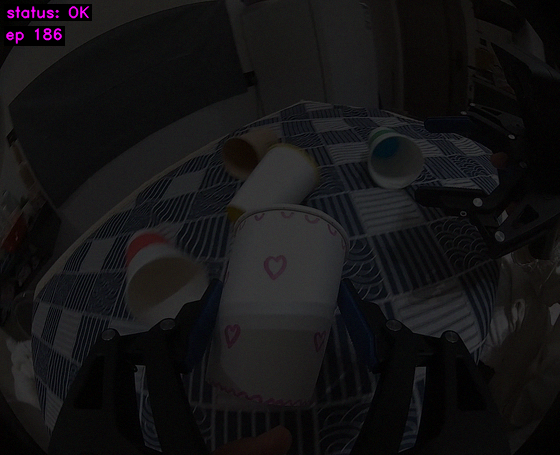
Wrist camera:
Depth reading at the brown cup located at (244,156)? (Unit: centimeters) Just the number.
33.1
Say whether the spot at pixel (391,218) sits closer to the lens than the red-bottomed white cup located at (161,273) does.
No
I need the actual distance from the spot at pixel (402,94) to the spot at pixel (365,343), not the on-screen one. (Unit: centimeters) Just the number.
314.8
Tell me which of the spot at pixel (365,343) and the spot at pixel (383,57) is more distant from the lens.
spot at pixel (383,57)
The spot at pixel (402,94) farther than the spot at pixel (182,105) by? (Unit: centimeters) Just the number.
127.4
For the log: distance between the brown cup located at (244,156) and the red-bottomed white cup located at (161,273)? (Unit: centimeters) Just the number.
23.7
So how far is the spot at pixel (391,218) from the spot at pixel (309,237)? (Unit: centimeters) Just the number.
16.8
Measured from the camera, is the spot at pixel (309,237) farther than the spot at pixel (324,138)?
No
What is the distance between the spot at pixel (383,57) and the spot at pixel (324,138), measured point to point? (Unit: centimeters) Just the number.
221.4
